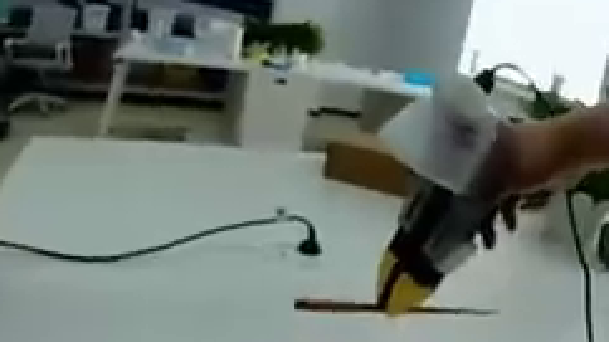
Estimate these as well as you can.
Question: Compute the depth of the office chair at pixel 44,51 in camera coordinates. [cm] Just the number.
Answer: 424.1

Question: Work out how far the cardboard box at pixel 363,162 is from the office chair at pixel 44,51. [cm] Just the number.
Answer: 451.7

